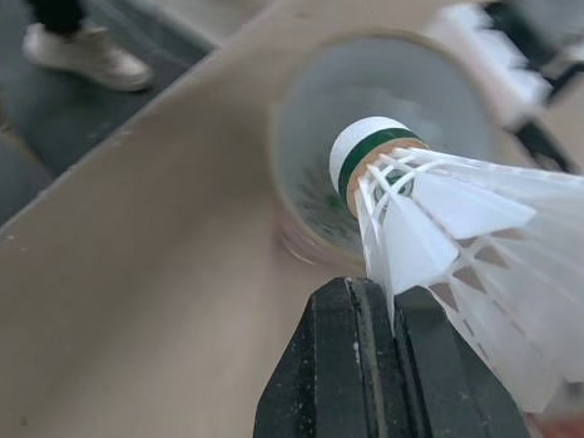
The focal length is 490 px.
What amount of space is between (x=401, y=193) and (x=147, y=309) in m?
0.153

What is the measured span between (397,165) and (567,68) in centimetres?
16.3

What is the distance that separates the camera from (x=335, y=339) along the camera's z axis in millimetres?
68

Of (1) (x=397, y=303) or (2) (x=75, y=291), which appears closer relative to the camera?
(1) (x=397, y=303)

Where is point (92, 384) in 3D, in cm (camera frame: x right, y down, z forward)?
(-8.0, 6.6, 19.7)

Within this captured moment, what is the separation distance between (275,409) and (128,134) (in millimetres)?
226

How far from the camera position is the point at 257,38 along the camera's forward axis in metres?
0.335

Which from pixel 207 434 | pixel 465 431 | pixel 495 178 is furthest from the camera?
pixel 207 434

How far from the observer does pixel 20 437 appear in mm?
181

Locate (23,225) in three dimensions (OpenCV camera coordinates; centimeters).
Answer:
(-11.6, 0.3, 22.0)

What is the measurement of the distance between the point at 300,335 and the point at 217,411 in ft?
0.507

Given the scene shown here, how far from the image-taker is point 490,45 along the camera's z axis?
21.1 centimetres

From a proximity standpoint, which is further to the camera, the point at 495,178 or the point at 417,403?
the point at 495,178

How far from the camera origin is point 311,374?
63 millimetres

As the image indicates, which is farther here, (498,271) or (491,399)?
(498,271)

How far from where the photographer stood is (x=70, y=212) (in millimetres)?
230

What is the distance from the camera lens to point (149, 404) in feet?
0.660

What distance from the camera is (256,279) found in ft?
0.806

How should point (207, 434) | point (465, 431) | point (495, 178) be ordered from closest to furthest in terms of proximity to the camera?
point (465, 431), point (495, 178), point (207, 434)

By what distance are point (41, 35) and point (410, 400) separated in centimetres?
122.6

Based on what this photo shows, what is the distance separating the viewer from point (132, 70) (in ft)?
3.711

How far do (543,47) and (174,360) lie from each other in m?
0.214

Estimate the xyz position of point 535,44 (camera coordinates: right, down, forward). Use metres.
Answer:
(0.109, -0.078, 0.216)
